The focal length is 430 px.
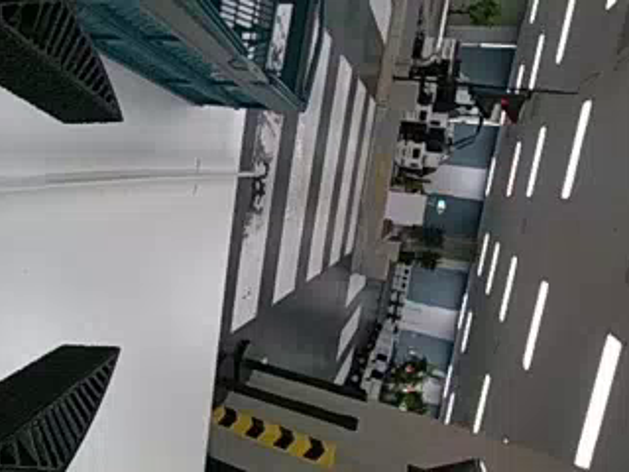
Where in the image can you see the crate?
(181,50)

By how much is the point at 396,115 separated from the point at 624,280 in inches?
183.81

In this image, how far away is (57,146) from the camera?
37.5 cm

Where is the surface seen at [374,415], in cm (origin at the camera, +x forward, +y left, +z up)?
(294.8, -40.0, -122.5)

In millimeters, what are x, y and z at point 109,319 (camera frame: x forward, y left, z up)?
(484, 244, -100)

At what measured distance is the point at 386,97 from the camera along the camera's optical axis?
6.42m

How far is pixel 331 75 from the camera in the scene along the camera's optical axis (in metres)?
3.83

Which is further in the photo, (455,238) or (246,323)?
(455,238)

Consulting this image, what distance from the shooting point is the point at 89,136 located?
1.339ft

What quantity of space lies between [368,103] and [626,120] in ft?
9.02

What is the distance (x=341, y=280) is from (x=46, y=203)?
5982 mm

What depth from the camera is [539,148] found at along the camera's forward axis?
7.99 metres

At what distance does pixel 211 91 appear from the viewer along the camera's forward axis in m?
0.50

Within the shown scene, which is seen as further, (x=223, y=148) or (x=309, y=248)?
(x=309, y=248)

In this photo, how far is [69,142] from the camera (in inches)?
15.24

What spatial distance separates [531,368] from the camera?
5998mm

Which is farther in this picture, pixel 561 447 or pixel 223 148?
pixel 561 447

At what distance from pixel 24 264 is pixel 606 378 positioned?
451.0 cm
